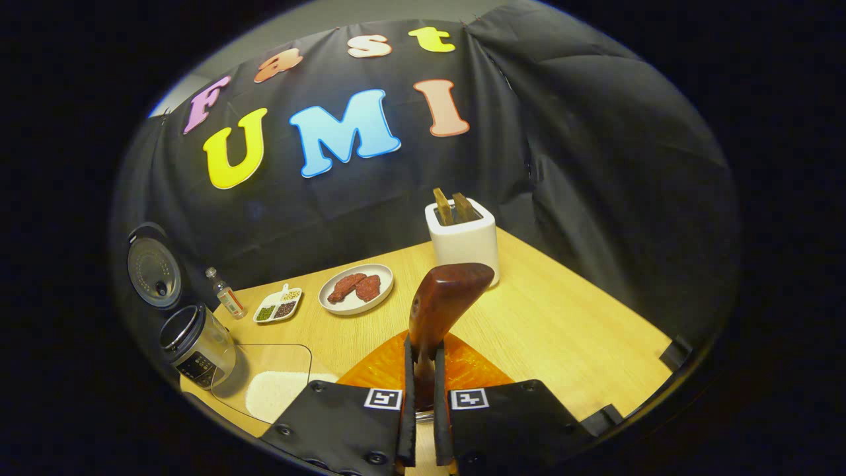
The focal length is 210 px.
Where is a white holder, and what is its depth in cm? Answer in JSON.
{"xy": [465, 240], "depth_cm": 37.5}
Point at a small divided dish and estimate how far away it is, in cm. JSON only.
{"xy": [274, 299], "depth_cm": 53.3}
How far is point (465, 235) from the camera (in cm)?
37.2
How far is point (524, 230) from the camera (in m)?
0.85
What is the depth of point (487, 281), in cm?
8.6
